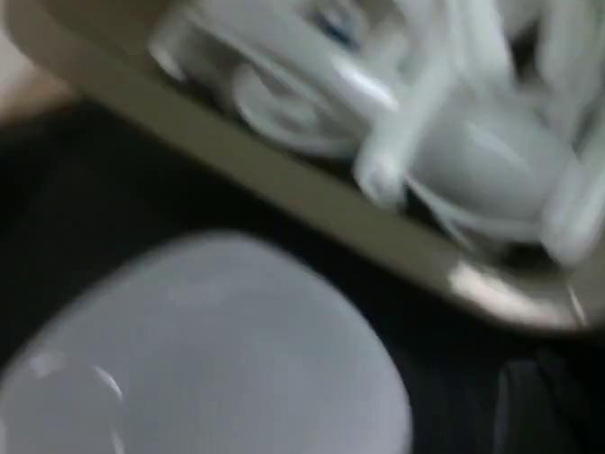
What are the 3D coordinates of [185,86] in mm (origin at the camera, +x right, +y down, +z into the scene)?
(-36, -43, 255)

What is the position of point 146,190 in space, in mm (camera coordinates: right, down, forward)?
(-60, -14, 321)

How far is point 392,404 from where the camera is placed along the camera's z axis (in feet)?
0.94

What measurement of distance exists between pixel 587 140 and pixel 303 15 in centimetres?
9.3

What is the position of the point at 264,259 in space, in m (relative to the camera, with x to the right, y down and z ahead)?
(-0.014, 0.012, 0.305)

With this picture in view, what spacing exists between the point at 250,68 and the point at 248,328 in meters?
0.10

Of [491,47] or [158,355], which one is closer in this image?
[491,47]

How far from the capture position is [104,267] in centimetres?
31.5

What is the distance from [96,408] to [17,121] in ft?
0.39

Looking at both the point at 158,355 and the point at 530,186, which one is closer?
the point at 530,186

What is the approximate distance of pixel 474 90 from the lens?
0.764 feet

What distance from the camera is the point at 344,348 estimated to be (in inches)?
11.47

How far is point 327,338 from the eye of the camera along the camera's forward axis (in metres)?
0.29

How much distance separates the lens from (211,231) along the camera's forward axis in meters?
0.31

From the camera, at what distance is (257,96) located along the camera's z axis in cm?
24.7

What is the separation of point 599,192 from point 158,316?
167 millimetres

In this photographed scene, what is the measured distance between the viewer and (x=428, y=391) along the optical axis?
286 mm

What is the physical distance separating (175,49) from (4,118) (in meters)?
0.11

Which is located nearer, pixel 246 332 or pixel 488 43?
pixel 488 43

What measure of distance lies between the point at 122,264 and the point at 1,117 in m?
0.08

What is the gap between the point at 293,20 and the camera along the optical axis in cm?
24.7
